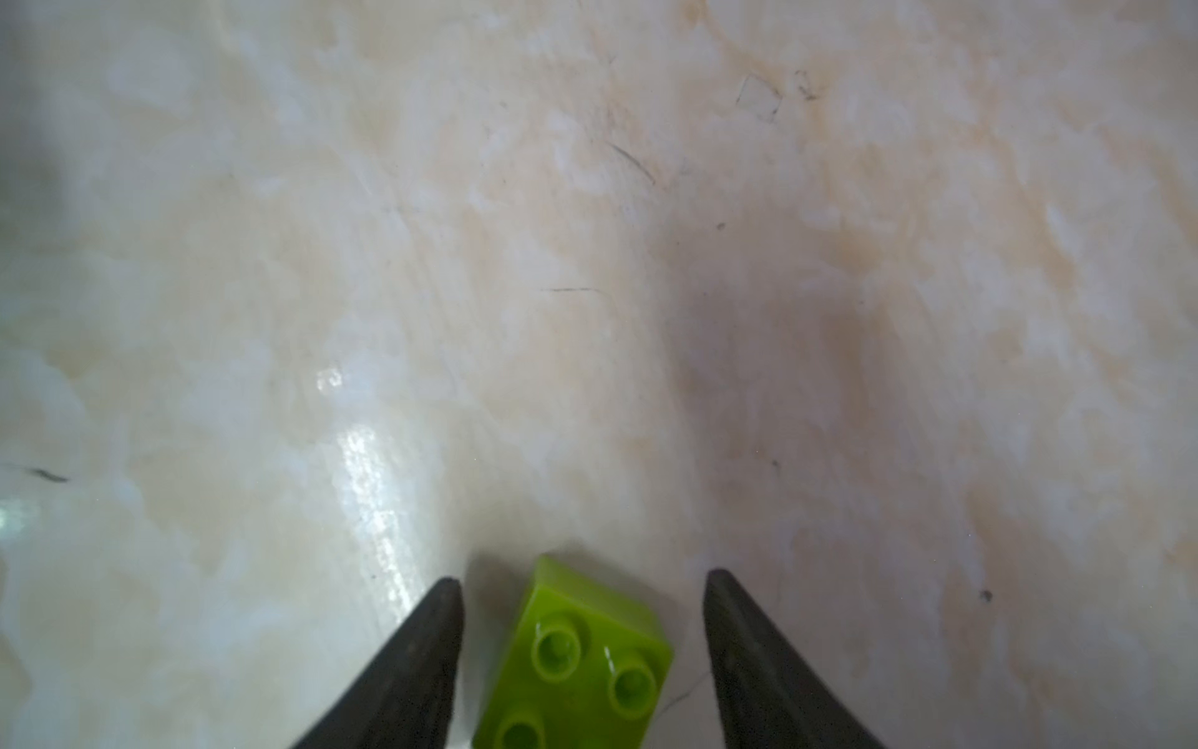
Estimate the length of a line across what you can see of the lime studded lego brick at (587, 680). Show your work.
Physical size ~ 3.1 cm
Edge pixels: (506, 651), (655, 704)
Apparent size = sqrt((655 - 506)**2 + (704 - 651)**2) = 158 px
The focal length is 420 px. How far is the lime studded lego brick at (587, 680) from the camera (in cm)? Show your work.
Depth = focal length * physical size / apparent size = 420 * 3.1 / 158 = 8.2 cm
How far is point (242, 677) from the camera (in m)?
0.097
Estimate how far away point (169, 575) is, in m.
0.098
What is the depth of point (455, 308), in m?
0.111
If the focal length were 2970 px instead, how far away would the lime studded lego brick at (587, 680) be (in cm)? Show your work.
Depth = focal length * physical size / apparent size = 2970 * 3.1 / 158 = 58.3 cm
